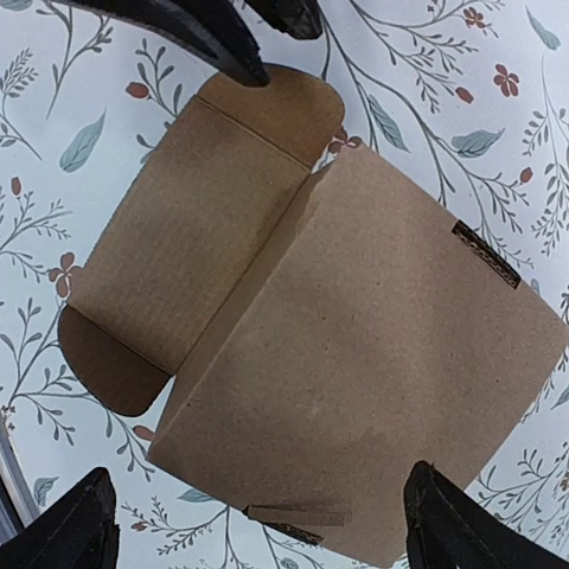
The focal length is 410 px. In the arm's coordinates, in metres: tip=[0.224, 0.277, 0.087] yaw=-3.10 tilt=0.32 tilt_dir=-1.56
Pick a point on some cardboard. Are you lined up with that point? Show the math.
Cardboard: at (350, 340)
Where the gripper would land: (259, 454)
Error right in the picture ≈ 0.025 m
Error up in the picture ≈ 0.034 m
Picture right, in the arm's axes = (cos(yaw), sin(yaw)) = (cos(-3.10), sin(-3.10)) = (-0.999, -0.042)
Picture up, in the arm's axes = (-sin(yaw), cos(yaw)) = (0.042, -0.999)
Move = error right * picture right + error up * picture up = 0.025 * (-0.999, -0.042) + 0.034 * (0.042, -0.999) = (-0.024, -0.035) m
New position = tip + move = (0.224, 0.277) + (-0.024, -0.035) = (0.200, 0.242) m
Distance to move = sqrt((-0.024)^2 + (-0.035)^2) = 0.042 m
Lined up (within 0.02 m)? 0.042 >= 0.02, so no
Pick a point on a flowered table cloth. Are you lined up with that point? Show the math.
Flowered table cloth: at (494, 100)
Where the gripper would land: (259, 454)
Error right in the picture ≈ 0.117 m
Error up in the picture ≈ 0.129 m
Picture right, in the arm's axes = (cos(yaw), sin(yaw)) = (cos(-3.10), sin(-3.10)) = (-0.999, -0.042)
Picture up, in the arm's axes = (-sin(yaw), cos(yaw)) = (0.042, -0.999)
Move = error right * picture right + error up * picture up = 0.117 * (-0.999, -0.042) + 0.129 * (0.042, -0.999) = (-0.111, -0.134) m
New position = tip + move = (0.224, 0.277) + (-0.111, -0.134) = (0.113, 0.143) m
Distance to move = sqrt((-0.111)^2 + (-0.134)^2) = 0.174 m
Lined up (within 0.02 m)? 0.174 >= 0.02, so no
